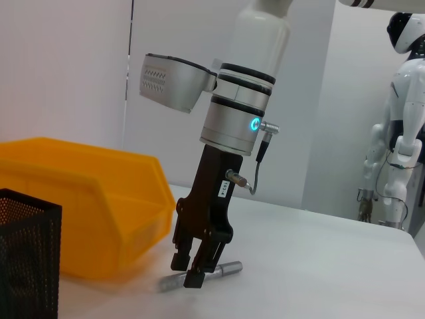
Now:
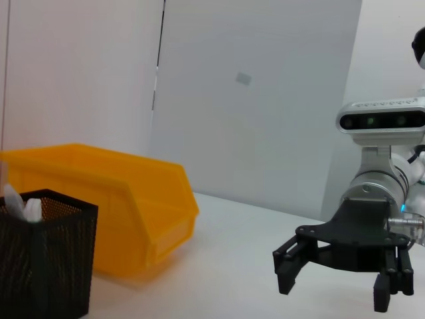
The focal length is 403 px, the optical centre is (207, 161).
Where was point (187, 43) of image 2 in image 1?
[159, 29]
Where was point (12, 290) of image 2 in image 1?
out of view
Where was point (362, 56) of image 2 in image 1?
[337, 42]
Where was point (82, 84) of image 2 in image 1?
[46, 74]
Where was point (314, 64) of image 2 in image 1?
[291, 49]
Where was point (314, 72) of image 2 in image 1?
[291, 56]
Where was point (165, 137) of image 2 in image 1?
[139, 128]
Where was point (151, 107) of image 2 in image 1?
[124, 97]
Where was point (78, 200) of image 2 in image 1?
[40, 200]
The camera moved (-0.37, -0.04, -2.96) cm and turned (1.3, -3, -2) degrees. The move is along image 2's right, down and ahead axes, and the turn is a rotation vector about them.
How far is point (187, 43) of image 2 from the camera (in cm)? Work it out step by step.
Same point in image 1: (159, 29)
Lens distortion: small
Corrected for the turn = (159, 29) rotated by (-1.3, 3, 2) degrees = (185, 38)
Shift in y = 38 - 43 = -5 px, too small to triangulate
Estimated depth ≈ 87.6 cm
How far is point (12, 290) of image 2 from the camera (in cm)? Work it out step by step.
Same point in image 1: out of view, so can't triangulate
Estimated depth ≈ 33.0 cm
